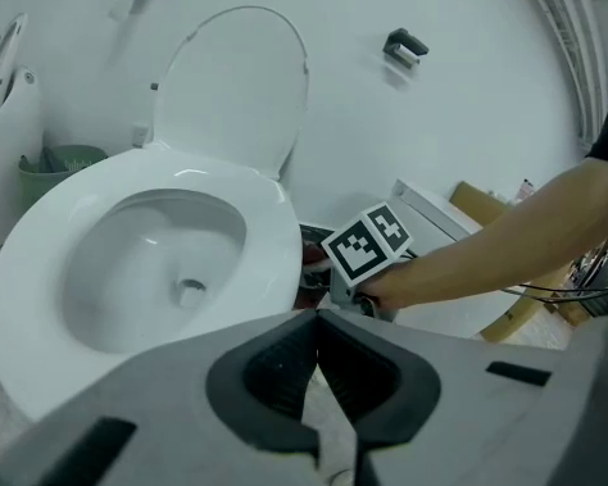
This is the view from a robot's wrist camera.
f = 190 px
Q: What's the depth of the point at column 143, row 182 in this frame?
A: 27.6 centimetres.
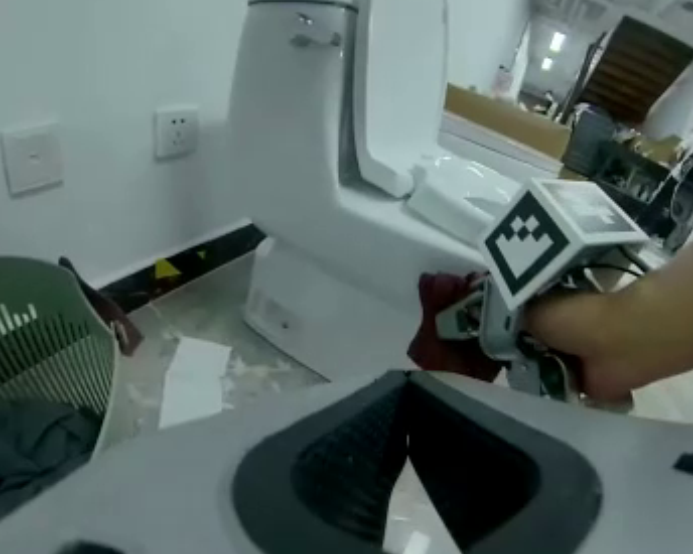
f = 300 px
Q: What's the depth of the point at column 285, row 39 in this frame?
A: 29.4 centimetres.
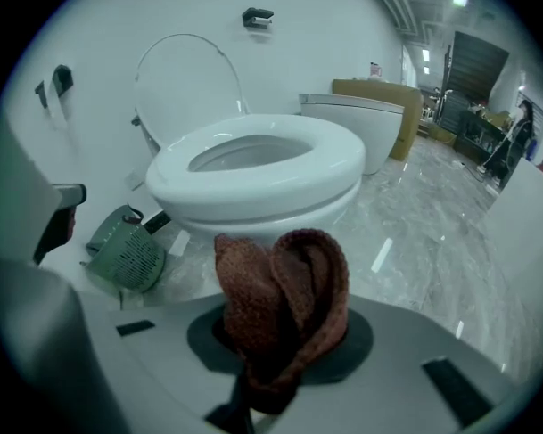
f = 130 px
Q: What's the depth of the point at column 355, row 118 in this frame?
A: 58.1 centimetres.
